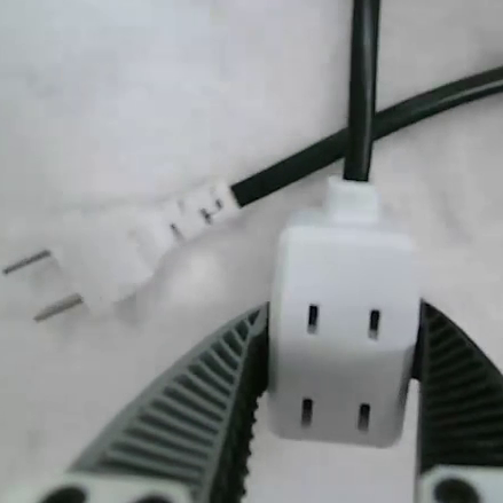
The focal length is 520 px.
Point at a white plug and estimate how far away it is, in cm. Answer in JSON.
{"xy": [344, 324], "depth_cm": 10.4}
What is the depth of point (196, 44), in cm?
10.8
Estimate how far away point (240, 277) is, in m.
0.127
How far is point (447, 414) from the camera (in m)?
0.091
